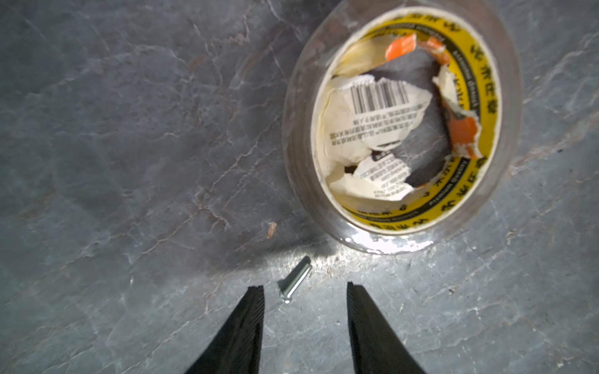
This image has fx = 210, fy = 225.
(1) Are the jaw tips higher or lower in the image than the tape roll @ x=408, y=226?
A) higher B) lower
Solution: B
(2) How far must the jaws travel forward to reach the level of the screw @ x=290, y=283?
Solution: 1.5 cm
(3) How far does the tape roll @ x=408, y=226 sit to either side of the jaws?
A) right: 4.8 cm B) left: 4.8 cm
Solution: A
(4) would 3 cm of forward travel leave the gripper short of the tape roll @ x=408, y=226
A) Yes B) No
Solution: B
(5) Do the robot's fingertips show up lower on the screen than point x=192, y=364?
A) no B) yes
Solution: A
